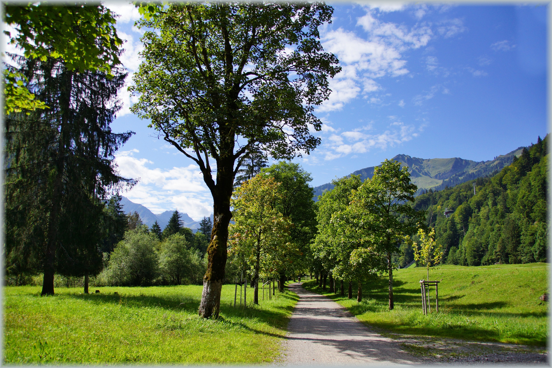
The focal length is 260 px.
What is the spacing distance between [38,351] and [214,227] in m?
6.54

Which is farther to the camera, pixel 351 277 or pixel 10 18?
pixel 351 277

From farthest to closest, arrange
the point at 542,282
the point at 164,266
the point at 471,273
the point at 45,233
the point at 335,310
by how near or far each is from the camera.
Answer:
the point at 164,266 > the point at 471,273 > the point at 542,282 > the point at 335,310 > the point at 45,233

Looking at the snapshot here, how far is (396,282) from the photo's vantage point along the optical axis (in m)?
43.2

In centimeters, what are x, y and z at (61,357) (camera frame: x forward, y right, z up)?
(517, -419, -340)

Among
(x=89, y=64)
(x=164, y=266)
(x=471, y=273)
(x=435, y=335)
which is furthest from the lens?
(x=164, y=266)

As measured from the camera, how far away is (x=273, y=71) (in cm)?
1115

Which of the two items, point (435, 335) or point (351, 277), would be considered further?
point (351, 277)

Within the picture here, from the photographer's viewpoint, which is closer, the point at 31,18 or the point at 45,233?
the point at 31,18

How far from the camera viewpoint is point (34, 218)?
15391 millimetres

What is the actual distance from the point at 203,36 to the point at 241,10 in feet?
6.09

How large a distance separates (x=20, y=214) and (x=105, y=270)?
878 inches

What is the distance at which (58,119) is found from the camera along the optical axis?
16.3 meters

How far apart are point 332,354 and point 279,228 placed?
11.8 metres

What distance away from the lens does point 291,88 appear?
1086 cm

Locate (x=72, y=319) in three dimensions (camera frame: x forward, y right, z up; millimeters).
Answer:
(8234, -6329, -4221)

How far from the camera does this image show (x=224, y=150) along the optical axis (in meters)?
11.0

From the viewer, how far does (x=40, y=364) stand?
4824 mm

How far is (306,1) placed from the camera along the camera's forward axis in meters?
10.9

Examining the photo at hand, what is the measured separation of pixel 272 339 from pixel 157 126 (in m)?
9.32

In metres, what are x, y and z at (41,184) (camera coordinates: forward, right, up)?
(15.83, -14.04, -0.03)

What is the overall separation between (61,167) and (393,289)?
4173 cm

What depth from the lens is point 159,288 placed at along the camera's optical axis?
3362cm
